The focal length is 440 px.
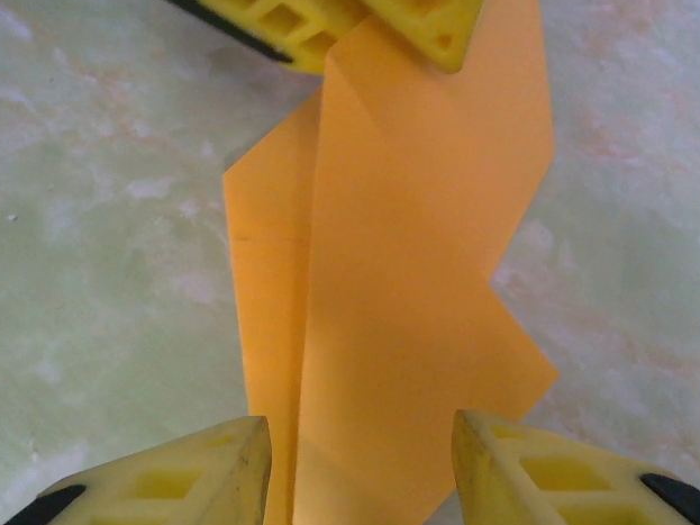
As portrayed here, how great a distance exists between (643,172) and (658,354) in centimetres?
9.0

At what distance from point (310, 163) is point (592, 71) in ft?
0.56

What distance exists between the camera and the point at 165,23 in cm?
17.5

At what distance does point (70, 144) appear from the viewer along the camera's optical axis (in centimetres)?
14.5

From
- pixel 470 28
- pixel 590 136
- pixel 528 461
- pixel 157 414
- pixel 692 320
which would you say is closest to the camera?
pixel 528 461

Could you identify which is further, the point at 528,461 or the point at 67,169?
the point at 67,169

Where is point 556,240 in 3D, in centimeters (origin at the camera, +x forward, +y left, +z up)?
(17.6, -8.4, 0.9)

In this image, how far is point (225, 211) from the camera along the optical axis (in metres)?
0.15

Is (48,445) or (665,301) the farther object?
(665,301)

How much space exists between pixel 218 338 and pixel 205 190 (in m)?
0.05

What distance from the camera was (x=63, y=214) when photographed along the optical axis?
0.14m

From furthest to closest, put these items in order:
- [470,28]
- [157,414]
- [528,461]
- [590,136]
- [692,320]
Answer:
[590,136]
[692,320]
[157,414]
[470,28]
[528,461]

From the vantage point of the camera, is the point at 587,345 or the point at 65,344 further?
the point at 587,345

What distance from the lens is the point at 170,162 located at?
0.15 meters

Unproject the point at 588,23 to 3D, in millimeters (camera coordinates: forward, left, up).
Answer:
(245, -135, 136)

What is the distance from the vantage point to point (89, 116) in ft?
0.49

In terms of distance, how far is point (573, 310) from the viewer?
0.538 feet

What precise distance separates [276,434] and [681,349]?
0.519ft

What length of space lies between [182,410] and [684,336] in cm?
18.7

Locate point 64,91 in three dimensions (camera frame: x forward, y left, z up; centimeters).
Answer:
(15.2, 10.0, 6.0)

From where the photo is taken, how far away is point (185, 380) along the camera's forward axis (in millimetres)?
124

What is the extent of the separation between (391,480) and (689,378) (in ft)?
0.42

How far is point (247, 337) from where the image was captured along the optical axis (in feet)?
0.43
